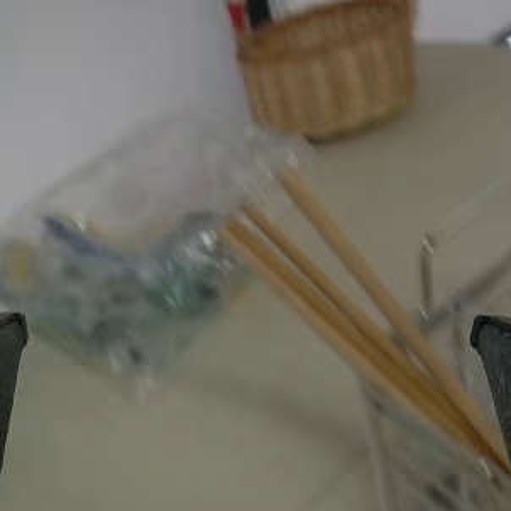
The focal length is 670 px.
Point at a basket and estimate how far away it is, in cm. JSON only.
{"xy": [327, 71], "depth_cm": 69.6}
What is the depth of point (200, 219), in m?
0.591
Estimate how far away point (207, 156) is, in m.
0.626
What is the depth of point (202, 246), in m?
0.565
